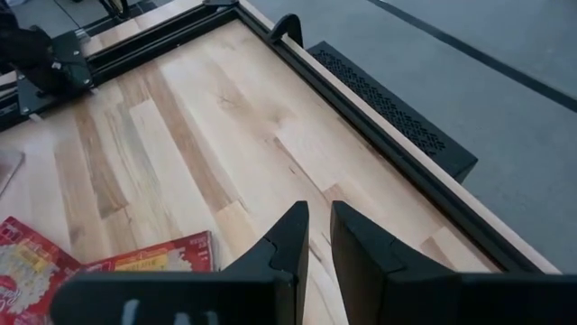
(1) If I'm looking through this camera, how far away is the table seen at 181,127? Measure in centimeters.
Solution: 46.5
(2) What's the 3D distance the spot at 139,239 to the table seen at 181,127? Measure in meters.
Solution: 0.182
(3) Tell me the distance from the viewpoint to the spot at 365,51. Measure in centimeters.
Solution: 194.8
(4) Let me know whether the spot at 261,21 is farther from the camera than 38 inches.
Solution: no
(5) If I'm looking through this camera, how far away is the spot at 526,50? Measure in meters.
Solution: 1.760
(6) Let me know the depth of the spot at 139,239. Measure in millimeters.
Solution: 370
